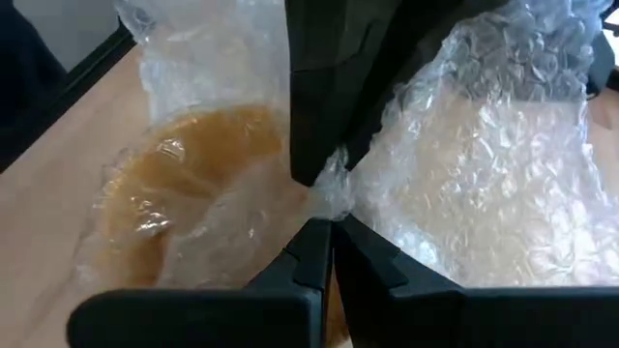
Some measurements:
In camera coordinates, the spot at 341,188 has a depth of 4.1 inches.
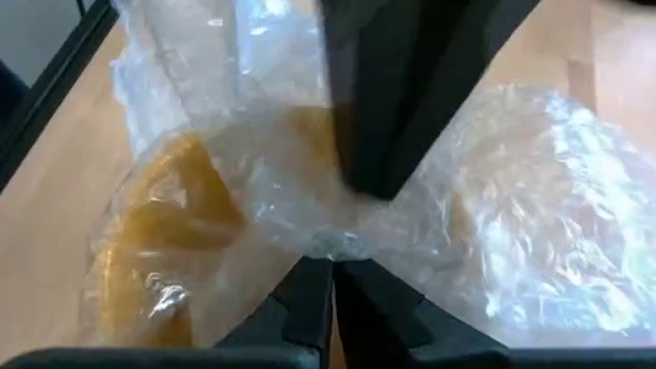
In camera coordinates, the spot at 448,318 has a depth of 2.7 inches.
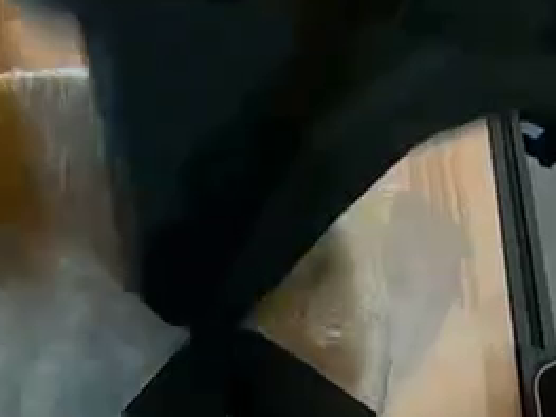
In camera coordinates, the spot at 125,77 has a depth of 3.6 inches.
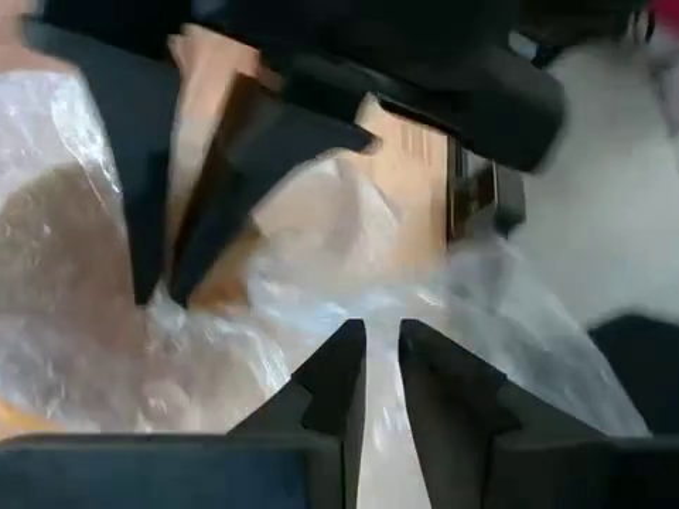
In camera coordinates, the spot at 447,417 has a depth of 2.9 inches.
